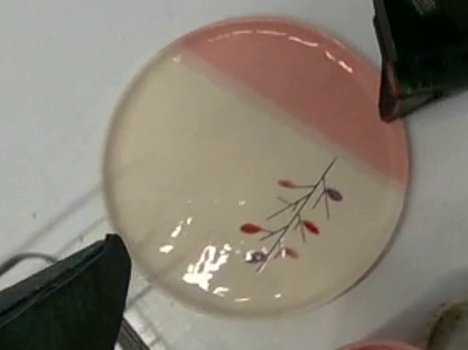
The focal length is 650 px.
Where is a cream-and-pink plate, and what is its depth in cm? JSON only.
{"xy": [258, 170], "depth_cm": 45.6}
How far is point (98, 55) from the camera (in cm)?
47.0
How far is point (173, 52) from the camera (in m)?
0.469
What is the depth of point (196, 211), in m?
0.452
